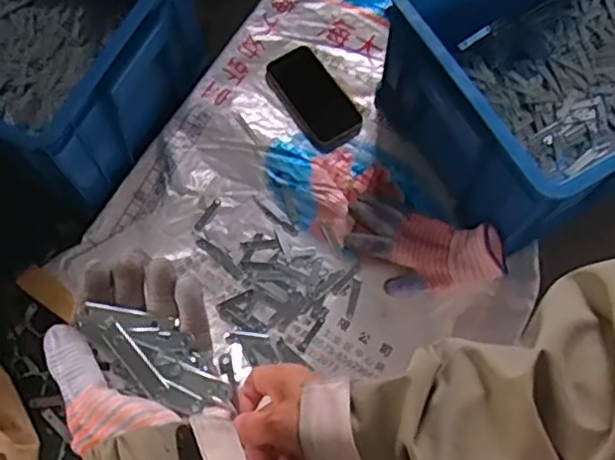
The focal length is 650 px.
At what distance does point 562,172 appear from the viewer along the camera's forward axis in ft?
2.707

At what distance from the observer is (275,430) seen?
1.218 feet

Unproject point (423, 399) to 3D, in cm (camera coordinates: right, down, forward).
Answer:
(5.9, 8.6, 33.1)

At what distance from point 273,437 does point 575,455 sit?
6.31 inches

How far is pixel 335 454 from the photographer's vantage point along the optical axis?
34.7cm

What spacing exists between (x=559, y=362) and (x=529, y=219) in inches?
18.53

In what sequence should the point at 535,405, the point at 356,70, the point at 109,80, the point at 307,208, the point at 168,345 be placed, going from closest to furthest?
1. the point at 535,405
2. the point at 168,345
3. the point at 109,80
4. the point at 307,208
5. the point at 356,70

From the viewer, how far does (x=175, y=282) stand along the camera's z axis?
35.0cm

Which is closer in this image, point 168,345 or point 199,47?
point 168,345

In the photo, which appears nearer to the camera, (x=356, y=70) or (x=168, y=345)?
(x=168, y=345)

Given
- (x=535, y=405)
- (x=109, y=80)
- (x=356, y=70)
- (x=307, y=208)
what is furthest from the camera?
(x=356, y=70)

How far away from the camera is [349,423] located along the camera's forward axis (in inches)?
13.70

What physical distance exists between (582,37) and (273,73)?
0.419 metres

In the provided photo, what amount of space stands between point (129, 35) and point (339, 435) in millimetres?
514

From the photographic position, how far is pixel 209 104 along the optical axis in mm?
884

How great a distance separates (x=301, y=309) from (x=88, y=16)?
0.497m

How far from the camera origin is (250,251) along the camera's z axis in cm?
81.6

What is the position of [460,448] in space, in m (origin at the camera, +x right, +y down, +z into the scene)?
(0.078, 0.111, 0.331)

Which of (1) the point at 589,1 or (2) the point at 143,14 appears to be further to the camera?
(1) the point at 589,1

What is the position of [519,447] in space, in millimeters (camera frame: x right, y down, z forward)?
(102, 105, 314)

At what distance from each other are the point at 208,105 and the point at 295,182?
16.5 centimetres

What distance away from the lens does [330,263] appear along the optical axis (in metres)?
0.805

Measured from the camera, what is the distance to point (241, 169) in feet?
2.795
